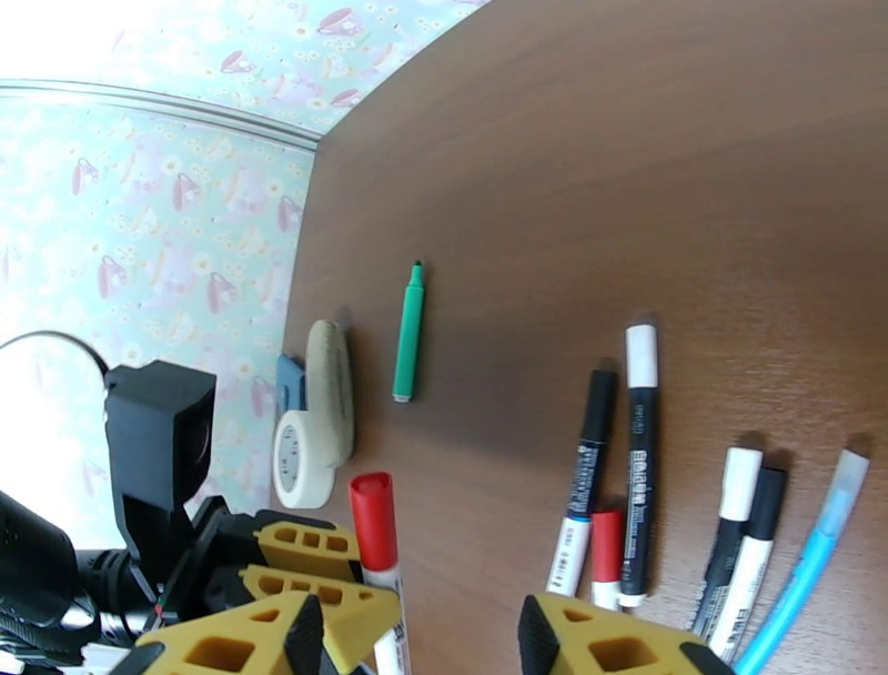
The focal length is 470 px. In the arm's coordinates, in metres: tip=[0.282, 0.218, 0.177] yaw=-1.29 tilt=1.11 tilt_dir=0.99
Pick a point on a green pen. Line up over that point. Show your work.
Green pen: pixel (409, 331)
Going straight down, the gripper lands at: (709, 528)
Error right in the picture ≈ -0.228 m
Error up in the picture ≈ 0.163 m
Picture right, in the arm's axes = (cos(yaw), sin(yaw)) = (cos(-1.29), sin(-1.29)) = (0.277, -0.961)
Picture up, in the arm's axes = (-sin(yaw), cos(yaw)) = (0.961, 0.277)
Move = error right × picture right + error up × picture up = -0.228 × (0.277, -0.961) + 0.163 × (0.961, 0.277) = (0.093, 0.264) m
New position = tip + move = (0.282, 0.218) + (0.093, 0.264) = (0.375, 0.482) m
Length of the move = √(0.093² + 0.264²) = 0.280 m
Lined up before the move (within 0.02 m)? 0.280 ≥ 0.02, so no
